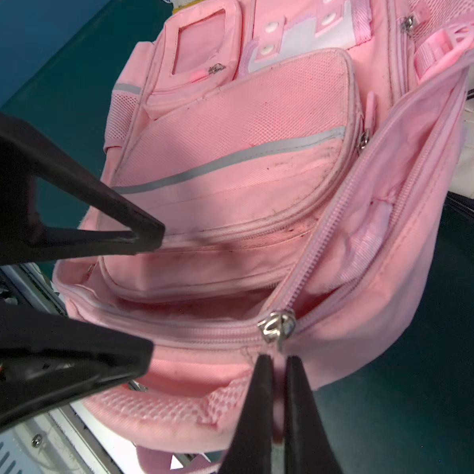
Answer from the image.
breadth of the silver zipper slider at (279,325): 1 cm
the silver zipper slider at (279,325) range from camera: 10 cm
